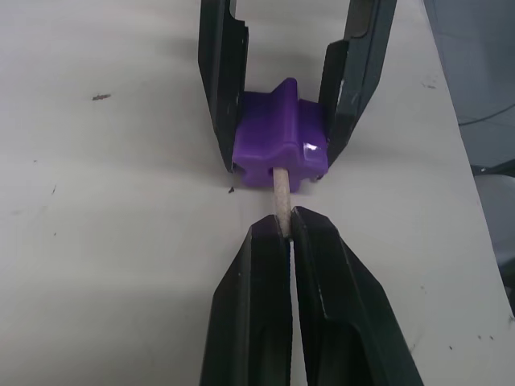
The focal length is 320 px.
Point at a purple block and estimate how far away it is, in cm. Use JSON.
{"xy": [279, 133], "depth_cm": 9.7}
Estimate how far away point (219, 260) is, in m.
0.101
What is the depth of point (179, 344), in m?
0.088
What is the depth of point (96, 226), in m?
0.102
